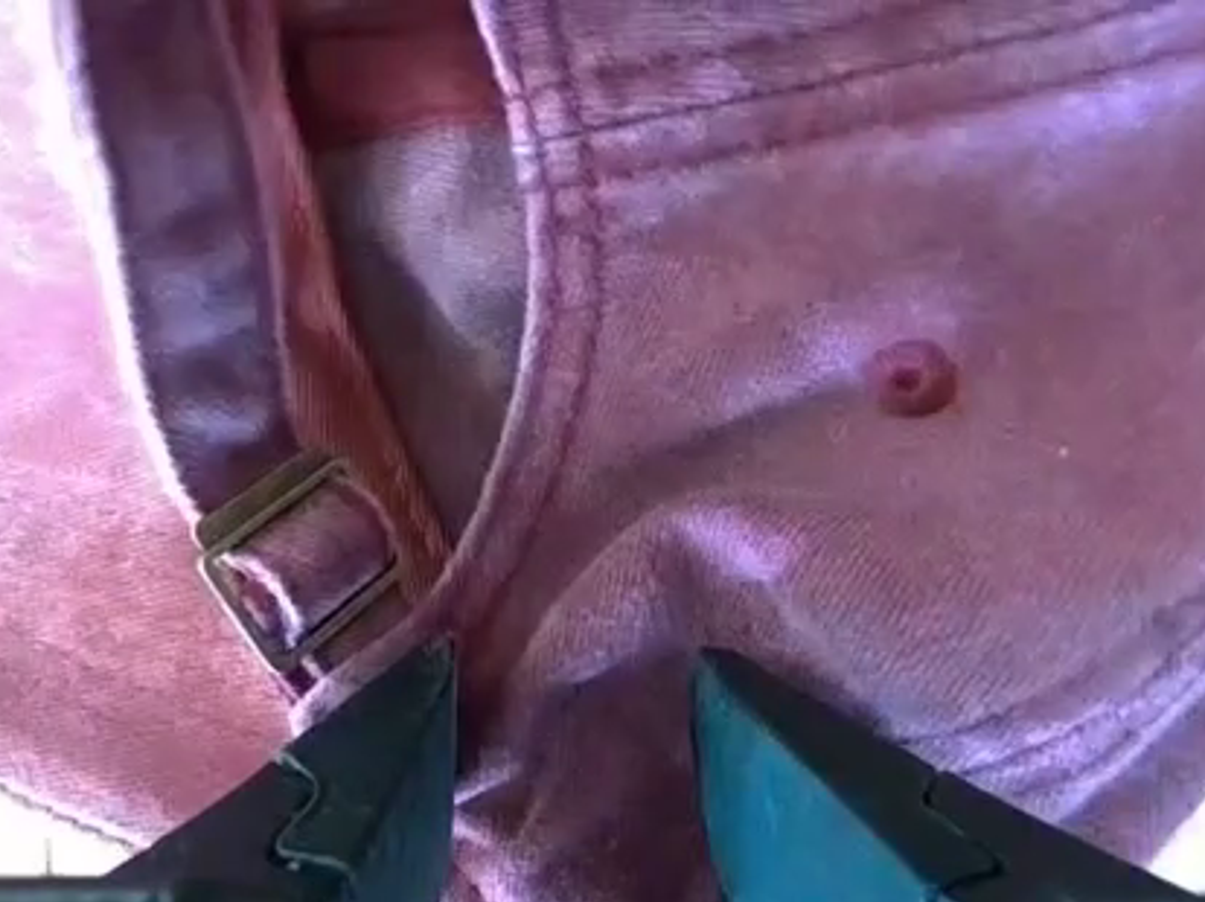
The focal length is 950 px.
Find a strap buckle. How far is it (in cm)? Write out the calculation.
Position in the image: (298, 560)
Opposite edges: (233, 614), (376, 504)
Span in pixels = sqrt((376 - 233)^2 + (614 - 504)^2) = 180 px
True span ≈ 2.3 cm
Depth = focal length * true span / span in pixels = 950 * 2.3 / 180 = 12.1 cm
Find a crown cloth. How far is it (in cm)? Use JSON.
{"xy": [574, 801], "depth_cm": 11.9}
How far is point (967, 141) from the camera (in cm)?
11.2
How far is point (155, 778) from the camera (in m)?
0.131
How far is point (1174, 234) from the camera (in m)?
0.111
